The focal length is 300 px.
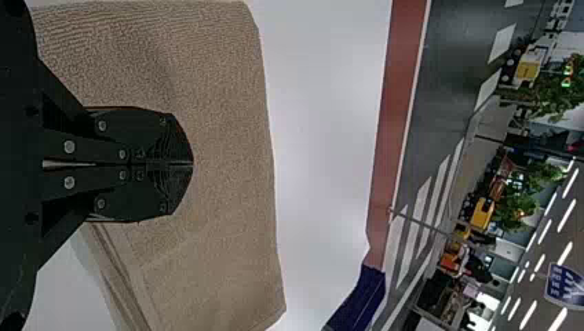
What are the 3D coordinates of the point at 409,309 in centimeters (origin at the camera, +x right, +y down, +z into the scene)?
(299.2, 369.8, 753.5)

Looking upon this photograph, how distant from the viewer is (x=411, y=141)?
3597 millimetres

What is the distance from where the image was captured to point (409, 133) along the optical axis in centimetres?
347.7

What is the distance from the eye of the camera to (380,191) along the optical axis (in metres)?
3.341

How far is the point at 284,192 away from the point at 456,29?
4153 mm

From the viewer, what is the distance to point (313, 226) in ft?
1.694

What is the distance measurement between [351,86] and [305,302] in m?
0.421

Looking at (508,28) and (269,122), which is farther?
(508,28)

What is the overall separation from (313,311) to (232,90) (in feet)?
1.712

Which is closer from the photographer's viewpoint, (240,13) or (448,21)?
(240,13)

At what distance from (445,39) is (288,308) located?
3.797 m

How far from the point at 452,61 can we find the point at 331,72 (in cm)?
420.9

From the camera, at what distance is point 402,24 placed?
249.8cm

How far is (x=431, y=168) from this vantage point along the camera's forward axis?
4.770 m

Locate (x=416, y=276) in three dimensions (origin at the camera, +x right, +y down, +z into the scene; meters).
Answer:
(2.850, 2.570, 6.792)

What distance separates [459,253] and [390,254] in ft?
16.008

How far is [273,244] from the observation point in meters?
0.419

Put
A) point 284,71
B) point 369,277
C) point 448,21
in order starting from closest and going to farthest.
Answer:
point 284,71 < point 369,277 < point 448,21

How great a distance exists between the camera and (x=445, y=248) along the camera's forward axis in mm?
8294

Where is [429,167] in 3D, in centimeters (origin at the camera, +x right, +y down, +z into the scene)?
(211.8, 5.1, 460.1)

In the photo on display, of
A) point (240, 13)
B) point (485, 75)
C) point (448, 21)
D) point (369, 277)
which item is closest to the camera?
point (240, 13)

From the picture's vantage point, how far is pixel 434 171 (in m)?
4.996
